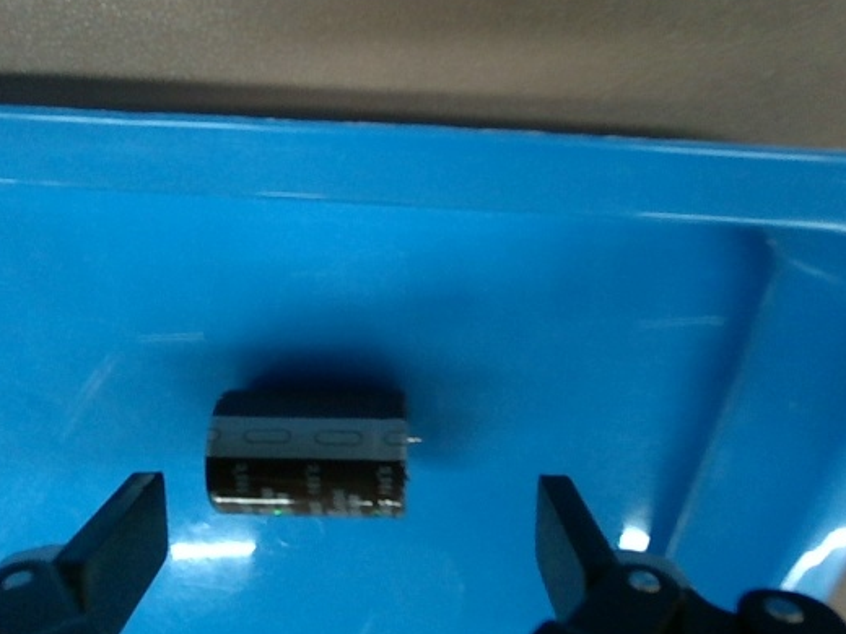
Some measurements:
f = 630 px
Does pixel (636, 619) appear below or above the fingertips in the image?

Below

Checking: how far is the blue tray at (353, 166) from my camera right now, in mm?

Approx. 106 mm

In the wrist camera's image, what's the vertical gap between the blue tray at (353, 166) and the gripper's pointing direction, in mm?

Up 85 mm

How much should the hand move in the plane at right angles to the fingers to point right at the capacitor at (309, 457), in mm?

Left 8 mm, up 22 mm

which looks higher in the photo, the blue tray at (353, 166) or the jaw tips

The blue tray at (353, 166)

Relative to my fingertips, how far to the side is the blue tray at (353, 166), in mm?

Right 4 mm

